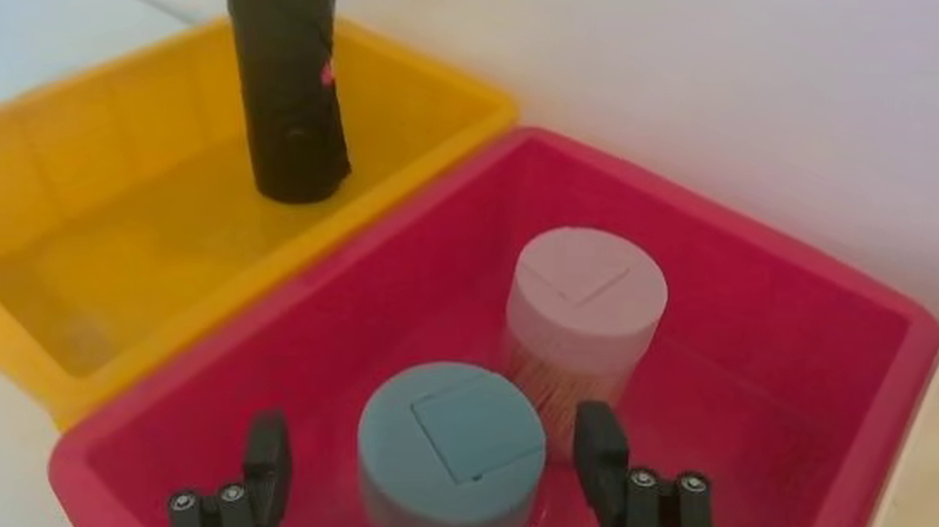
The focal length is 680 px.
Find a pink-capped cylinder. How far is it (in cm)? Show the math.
Pixel: (591, 294)
Edges: (506, 310), (631, 372)
Apparent span = √((631 − 506)² + (372 − 310)²) = 140 px
Real span ≈ 4.5 cm
Depth = focal length × real span / apparent span = 680 × 4.5 / 140 = 21.9 cm
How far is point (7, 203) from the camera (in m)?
0.32
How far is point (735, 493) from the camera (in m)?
0.25
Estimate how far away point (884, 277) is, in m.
0.29
